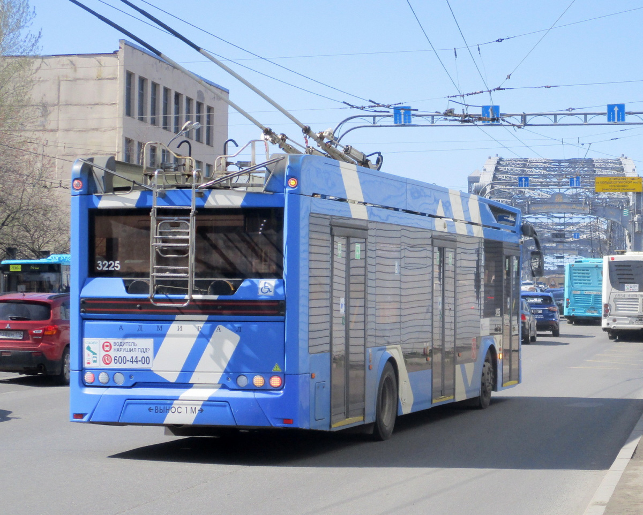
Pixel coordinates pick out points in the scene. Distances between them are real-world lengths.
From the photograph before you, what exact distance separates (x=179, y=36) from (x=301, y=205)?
2298mm

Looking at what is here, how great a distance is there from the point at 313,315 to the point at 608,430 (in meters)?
5.32

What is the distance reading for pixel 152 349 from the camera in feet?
29.4

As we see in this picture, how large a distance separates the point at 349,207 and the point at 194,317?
6.44 ft

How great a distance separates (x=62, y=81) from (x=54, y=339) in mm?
31000

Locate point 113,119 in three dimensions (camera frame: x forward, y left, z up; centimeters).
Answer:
(4425, 963, 640)

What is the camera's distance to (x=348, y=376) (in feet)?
31.4

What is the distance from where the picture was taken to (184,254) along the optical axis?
8852mm

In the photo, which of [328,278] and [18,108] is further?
[18,108]

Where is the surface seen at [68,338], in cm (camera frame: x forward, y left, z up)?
(1742, 462, -147)

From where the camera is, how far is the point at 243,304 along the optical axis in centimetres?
876

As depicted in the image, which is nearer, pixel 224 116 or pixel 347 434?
pixel 347 434

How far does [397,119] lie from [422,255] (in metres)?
20.2

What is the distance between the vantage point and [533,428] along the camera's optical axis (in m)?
12.1

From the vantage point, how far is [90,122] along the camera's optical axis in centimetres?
4462

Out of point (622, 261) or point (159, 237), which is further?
point (622, 261)

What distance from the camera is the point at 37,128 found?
44.5m

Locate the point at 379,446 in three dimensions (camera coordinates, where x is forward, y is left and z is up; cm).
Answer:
(1030, -62, -204)

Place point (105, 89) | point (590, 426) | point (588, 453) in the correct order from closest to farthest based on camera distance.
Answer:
1. point (588, 453)
2. point (590, 426)
3. point (105, 89)

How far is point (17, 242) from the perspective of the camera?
35.2 metres

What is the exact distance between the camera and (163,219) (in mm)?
8820

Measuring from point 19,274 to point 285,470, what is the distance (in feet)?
60.5

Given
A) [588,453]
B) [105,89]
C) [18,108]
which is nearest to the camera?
[588,453]
